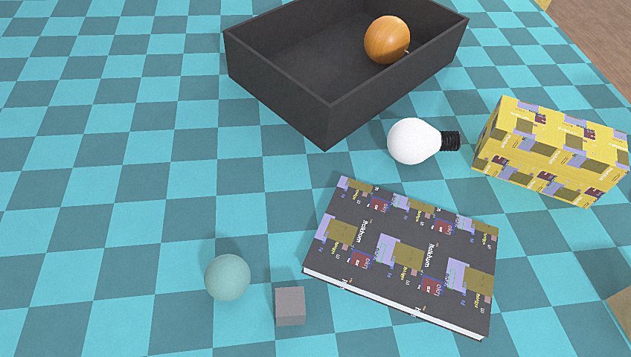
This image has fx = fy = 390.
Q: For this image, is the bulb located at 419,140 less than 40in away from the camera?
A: yes
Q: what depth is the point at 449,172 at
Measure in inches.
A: 19.2
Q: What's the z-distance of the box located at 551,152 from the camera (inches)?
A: 16.9
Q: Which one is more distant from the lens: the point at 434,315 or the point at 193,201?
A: point at 193,201
